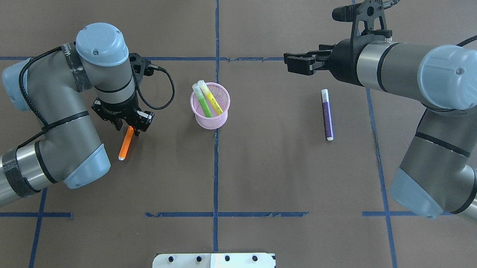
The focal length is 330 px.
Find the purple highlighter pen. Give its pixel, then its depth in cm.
(327, 117), 83.3 cm
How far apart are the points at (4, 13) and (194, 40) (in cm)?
54.9
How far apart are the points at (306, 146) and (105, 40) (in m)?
0.534
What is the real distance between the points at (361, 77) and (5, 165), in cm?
55.4
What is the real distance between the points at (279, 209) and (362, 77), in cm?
39.8
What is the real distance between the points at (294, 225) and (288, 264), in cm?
8.2
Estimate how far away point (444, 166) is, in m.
0.460
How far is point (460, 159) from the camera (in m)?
0.459
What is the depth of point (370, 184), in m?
0.784
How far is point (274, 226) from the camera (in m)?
0.748
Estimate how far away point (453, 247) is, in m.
0.735
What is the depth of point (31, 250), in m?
0.725
